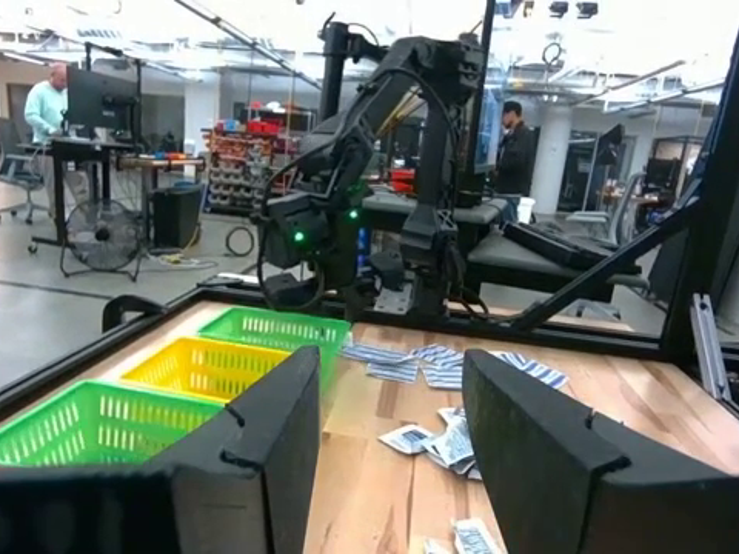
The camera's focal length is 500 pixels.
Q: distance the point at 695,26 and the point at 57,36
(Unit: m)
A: 5.66 metres
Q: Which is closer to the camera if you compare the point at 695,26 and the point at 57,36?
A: the point at 695,26
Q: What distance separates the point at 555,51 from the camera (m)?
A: 4.37 metres
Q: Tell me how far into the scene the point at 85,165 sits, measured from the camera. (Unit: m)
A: 3.58 metres
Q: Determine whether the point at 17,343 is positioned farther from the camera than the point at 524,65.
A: no
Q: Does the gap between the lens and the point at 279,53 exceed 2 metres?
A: yes
